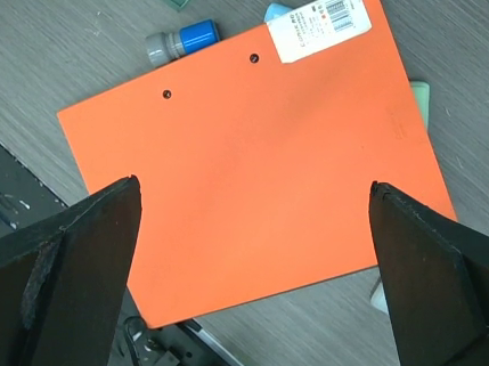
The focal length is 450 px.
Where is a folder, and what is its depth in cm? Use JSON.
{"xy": [255, 153], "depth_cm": 39.9}
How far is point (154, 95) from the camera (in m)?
0.408
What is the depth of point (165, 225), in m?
0.424
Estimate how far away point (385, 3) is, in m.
0.402
